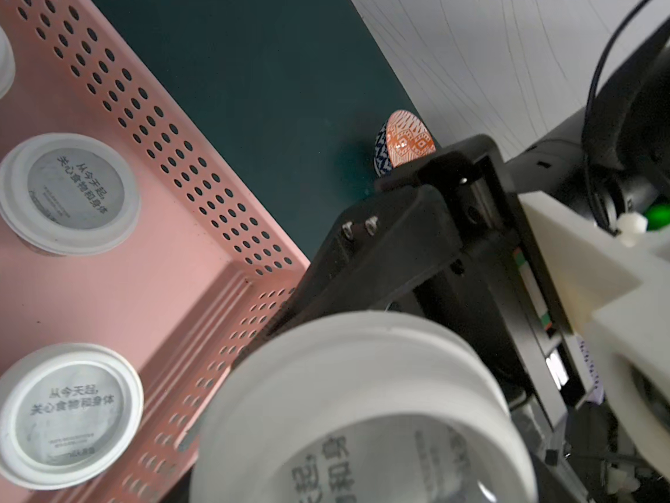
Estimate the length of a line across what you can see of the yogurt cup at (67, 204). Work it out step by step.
Real span ≈ 6.8 cm
Edge pixels: (67, 133), (67, 255)
Apparent span = 255 - 133 = 122 px
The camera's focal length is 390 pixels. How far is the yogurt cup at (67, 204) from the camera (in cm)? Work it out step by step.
Depth = focal length * real span / apparent span = 390 * 6.8 / 122 = 21.7 cm
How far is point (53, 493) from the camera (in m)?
0.255
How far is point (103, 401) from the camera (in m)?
0.226
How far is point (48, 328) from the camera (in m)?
0.269
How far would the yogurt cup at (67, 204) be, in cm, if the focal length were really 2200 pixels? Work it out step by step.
Depth = focal length * real span / apparent span = 2200 * 6.8 / 122 = 122.6 cm
